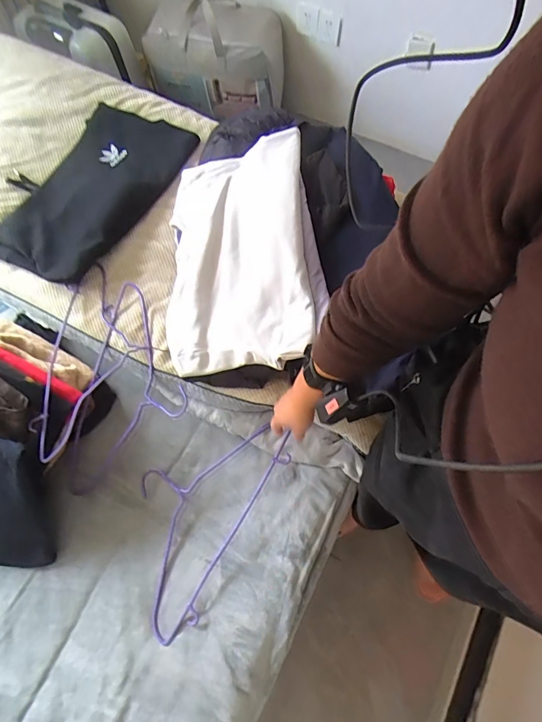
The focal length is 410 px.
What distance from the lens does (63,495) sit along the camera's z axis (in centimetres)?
81.4

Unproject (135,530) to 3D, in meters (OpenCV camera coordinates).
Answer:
(-0.261, 0.327, 0.785)

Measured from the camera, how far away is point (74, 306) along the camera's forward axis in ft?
2.762

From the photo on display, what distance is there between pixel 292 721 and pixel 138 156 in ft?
4.747

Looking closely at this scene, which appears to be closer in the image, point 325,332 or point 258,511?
point 325,332

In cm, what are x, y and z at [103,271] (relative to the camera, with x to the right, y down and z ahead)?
(-36.3, -19.3, 88.1)

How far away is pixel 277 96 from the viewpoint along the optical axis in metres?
1.660

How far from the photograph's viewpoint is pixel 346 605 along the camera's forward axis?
3.628 ft

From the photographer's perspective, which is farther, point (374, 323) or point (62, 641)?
point (62, 641)

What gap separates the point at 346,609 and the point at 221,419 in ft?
2.257

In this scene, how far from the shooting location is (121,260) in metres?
0.881

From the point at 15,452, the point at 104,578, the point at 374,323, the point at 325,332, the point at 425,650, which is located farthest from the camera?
the point at 425,650

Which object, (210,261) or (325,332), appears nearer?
(325,332)

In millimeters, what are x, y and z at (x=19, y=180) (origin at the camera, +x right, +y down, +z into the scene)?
(-586, -422, 951)

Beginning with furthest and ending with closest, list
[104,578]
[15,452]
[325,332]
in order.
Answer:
1. [104,578]
2. [15,452]
3. [325,332]

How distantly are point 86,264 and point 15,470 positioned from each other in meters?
0.423

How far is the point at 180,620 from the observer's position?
0.722 meters

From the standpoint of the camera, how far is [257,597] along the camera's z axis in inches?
28.73

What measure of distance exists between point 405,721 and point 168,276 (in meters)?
1.230

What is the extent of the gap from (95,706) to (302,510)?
467mm

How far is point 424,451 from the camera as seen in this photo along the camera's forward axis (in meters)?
0.482

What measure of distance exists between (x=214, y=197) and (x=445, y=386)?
0.602 metres

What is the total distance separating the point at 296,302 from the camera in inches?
27.30
